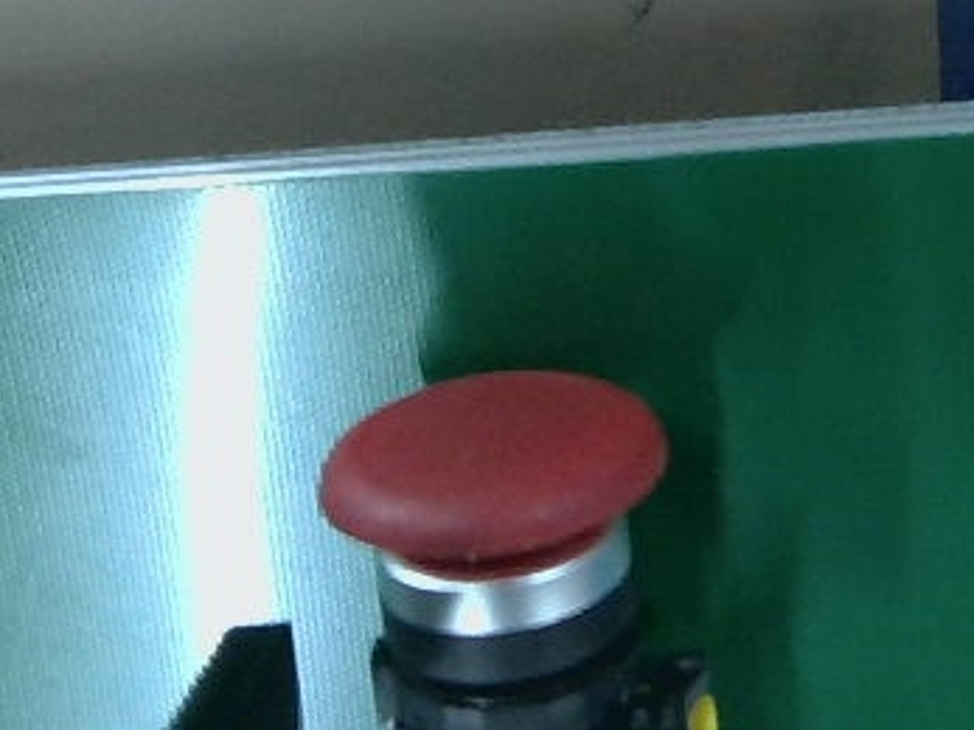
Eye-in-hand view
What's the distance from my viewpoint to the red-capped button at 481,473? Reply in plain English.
Roughly 0.141 metres from the viewpoint.

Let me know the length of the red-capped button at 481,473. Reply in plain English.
Approximately 0.039 metres.

